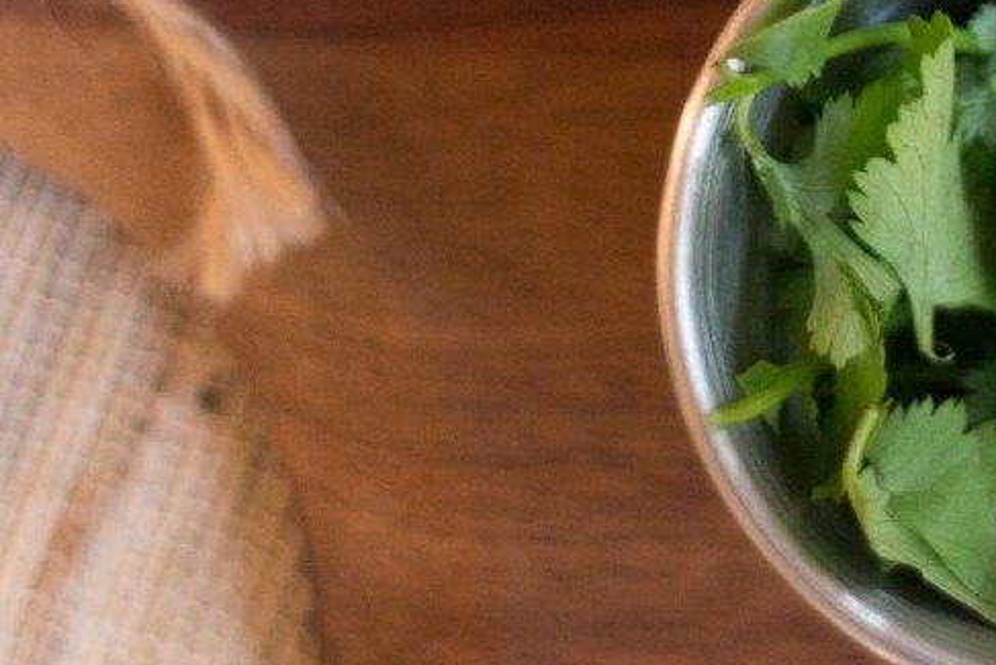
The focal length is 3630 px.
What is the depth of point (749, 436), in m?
0.26
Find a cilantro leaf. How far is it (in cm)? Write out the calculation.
Location: (925, 205)
Endpoints: (925, 56), (935, 355)
Size in the image = √((935 - 925)² + (355 - 56)²) = 299 px
Actual size ≈ 2.1 cm
Depth = focal length × actual size / size in the image = 3630 × 2.1 / 299 = 25.5 cm
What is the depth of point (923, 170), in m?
0.26
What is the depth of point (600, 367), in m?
0.29
